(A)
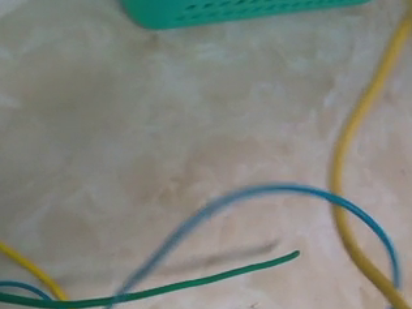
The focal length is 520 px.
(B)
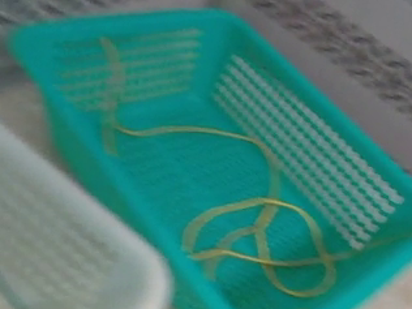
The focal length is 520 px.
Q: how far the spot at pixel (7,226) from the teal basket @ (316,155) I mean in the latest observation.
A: 0.302 meters
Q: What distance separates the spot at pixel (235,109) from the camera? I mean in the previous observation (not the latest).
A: 0.295 meters
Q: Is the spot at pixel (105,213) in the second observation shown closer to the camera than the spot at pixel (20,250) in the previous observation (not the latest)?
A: Nope
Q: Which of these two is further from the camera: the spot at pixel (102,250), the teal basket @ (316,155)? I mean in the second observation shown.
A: The teal basket @ (316,155)
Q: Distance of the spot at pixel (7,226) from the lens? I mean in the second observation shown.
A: 0.378 meters
